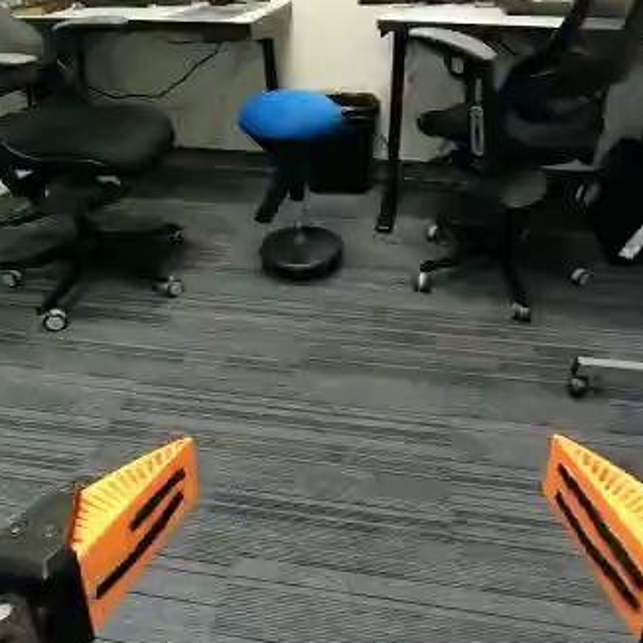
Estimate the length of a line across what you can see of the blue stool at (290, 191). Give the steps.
True span: about 60.5 cm
Opposite edges: (290, 89), (290, 277)
Span in pixels = 277 - 89 = 188 px
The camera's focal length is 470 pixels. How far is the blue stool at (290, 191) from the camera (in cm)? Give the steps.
Depth = focal length * true span / span in pixels = 470 * 60.5 / 188 = 151.2 cm
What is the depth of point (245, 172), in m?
2.512
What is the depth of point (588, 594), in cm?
93.6
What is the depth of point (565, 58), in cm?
117.6
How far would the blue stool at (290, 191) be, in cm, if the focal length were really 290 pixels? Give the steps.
Depth = focal length * true span / span in pixels = 290 * 60.5 / 188 = 93.3 cm
